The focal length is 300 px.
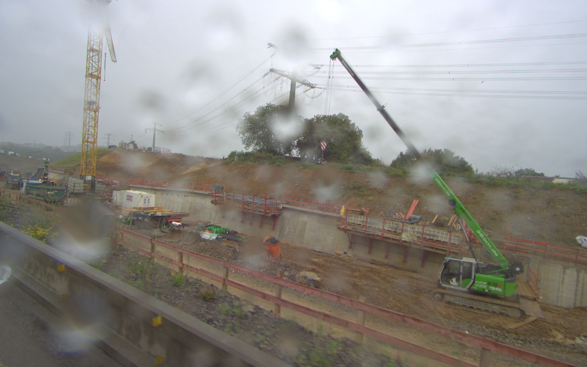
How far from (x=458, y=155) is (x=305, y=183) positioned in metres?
36.2

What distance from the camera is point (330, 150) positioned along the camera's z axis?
203 feet

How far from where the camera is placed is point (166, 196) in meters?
53.6

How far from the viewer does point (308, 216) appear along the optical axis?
35.6 metres

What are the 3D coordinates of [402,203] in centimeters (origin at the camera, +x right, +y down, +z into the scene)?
(1235, 133, 3462)

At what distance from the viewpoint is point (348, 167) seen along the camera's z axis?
46.2m

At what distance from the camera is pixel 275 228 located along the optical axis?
37.9 m

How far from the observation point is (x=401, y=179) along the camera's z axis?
39.7 m

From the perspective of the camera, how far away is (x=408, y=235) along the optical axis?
26573 millimetres

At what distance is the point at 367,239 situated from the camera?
31.1m

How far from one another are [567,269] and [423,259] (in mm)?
10008

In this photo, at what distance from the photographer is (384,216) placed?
33.2 metres

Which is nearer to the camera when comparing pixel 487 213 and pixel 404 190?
pixel 487 213

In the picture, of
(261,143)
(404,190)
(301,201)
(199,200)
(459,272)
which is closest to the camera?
(459,272)

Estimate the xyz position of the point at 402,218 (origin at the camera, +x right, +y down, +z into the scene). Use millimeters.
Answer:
(11530, 2736, 32282)

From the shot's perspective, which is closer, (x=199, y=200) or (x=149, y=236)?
(x=149, y=236)

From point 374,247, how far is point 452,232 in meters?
7.96

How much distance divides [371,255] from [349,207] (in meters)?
7.22

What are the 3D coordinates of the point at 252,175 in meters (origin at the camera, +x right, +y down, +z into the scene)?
(-7.46, -2.74, 52.58)

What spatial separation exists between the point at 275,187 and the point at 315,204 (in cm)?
933

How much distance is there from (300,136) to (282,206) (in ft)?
125

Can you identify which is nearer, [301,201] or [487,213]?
[487,213]

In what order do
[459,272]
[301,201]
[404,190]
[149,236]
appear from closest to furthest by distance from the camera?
[459,272], [149,236], [404,190], [301,201]
